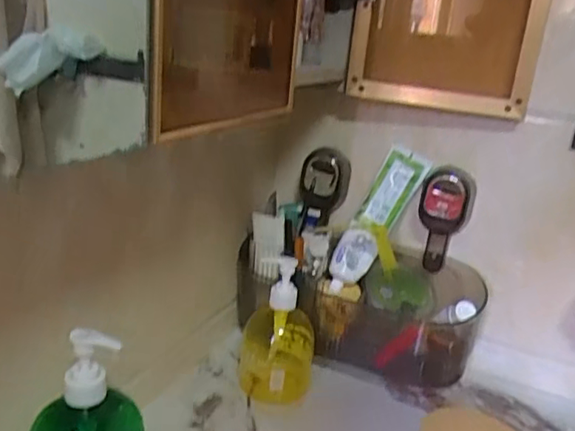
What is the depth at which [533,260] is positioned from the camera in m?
0.705

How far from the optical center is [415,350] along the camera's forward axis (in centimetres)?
68.3

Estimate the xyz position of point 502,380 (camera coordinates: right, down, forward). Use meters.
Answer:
(0.277, 0.213, 0.751)

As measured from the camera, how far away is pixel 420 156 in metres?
0.713

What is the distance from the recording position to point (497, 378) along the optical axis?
0.752 meters

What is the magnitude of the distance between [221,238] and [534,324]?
0.456 m

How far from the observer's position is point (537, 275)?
0.708m

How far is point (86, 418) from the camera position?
44.5 cm

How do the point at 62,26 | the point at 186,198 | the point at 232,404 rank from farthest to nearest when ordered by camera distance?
1. the point at 62,26
2. the point at 186,198
3. the point at 232,404

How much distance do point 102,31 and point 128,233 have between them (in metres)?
0.288

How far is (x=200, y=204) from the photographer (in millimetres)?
813

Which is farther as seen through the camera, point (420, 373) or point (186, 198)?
point (186, 198)

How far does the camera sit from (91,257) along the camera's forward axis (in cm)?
79.2

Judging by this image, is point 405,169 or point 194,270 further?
point 194,270

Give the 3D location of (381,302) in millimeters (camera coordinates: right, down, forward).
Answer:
(124, 114, 767)

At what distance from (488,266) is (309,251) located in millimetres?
222

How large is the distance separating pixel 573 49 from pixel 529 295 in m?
0.292

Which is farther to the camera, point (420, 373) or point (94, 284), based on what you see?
point (94, 284)

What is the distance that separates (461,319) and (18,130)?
71.6 cm

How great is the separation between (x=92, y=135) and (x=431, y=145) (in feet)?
2.202

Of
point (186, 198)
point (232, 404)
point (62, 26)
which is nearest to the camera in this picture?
point (232, 404)

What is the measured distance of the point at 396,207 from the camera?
0.723 m

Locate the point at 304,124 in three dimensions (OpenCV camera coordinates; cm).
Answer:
(2.1, -11.2, 71.7)
